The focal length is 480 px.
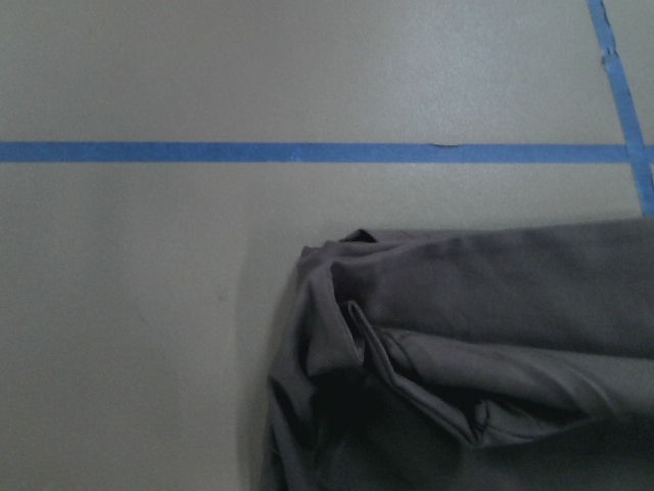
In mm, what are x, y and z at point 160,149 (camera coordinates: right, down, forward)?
(-76, -45, 216)

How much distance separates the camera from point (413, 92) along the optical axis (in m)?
0.233

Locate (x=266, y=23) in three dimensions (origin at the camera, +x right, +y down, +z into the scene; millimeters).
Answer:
(-31, -114, 240)

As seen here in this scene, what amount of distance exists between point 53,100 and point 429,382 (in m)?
0.207

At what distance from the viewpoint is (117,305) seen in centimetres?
19.4

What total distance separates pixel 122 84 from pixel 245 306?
0.122 m

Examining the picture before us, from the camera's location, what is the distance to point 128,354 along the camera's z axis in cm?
18.9

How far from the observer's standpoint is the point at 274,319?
0.646 feet

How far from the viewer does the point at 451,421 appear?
17.6 centimetres

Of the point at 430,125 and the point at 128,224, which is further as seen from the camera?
the point at 430,125

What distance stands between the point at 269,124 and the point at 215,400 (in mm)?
125

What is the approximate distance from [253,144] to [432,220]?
0.089 metres

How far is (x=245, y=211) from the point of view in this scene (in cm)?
21.0

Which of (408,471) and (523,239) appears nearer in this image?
(408,471)

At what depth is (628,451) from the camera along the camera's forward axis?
188 millimetres

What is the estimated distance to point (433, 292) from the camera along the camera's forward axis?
0.198 metres

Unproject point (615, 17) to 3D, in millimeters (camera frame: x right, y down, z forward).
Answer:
(157, -125, 257)

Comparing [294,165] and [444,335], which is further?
[294,165]

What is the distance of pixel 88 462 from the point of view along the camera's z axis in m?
0.177

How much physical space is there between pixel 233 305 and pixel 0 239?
0.334 ft

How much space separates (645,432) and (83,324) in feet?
0.748
